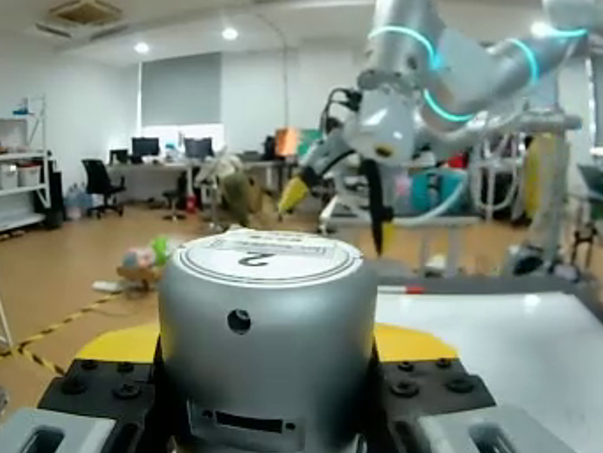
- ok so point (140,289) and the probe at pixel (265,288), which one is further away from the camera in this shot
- Point (140,289).
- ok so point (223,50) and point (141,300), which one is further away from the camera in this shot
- Point (223,50).
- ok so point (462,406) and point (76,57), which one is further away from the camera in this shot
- Point (76,57).
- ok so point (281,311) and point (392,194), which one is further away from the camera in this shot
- Point (392,194).
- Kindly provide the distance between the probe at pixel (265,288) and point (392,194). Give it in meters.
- ~0.45 metres.
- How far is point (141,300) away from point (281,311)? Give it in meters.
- ~2.60 metres.
